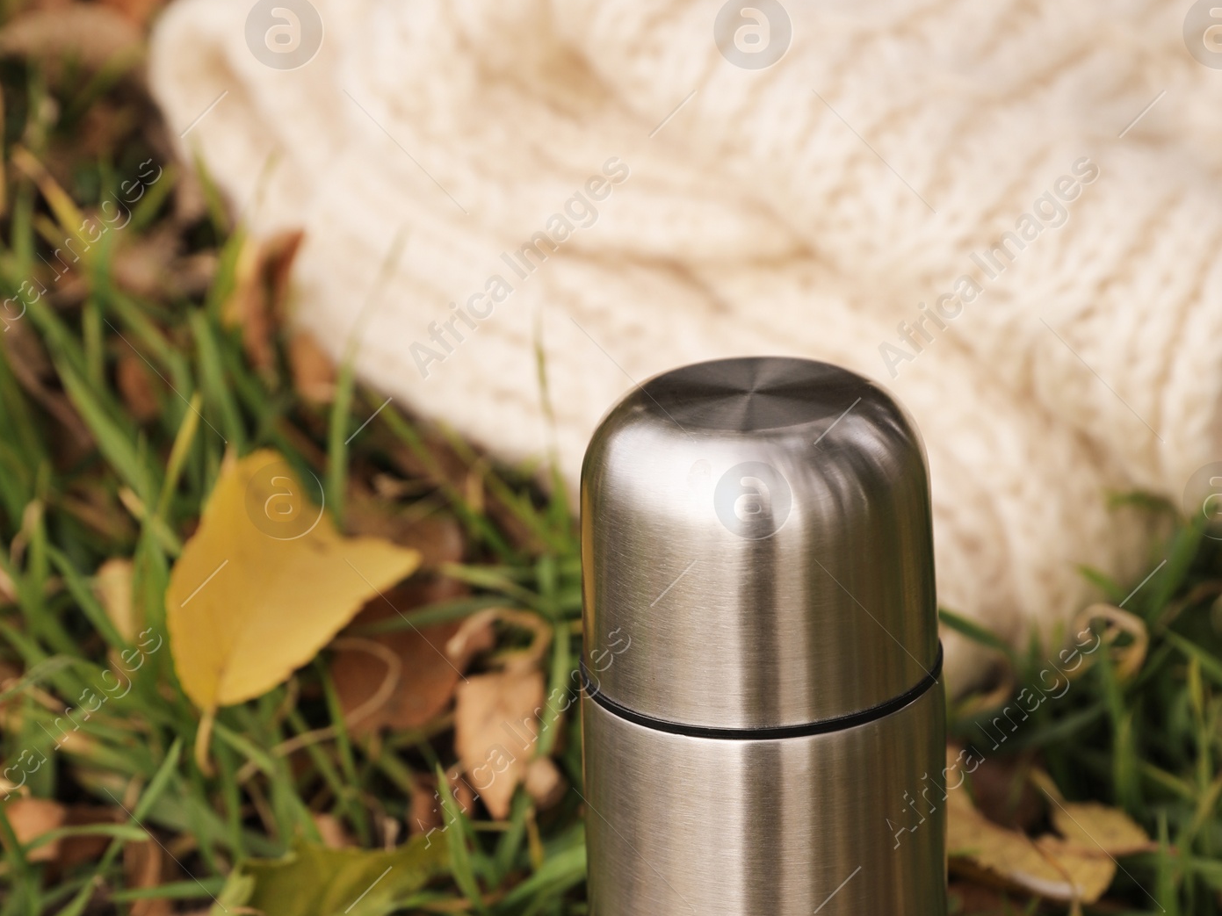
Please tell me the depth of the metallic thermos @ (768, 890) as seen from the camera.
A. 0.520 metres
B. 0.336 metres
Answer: A
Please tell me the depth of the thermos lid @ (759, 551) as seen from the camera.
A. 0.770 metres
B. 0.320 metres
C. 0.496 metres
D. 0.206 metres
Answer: C
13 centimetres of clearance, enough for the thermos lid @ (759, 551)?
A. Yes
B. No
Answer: A
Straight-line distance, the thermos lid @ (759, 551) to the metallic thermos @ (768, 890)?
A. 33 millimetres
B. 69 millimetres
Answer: B
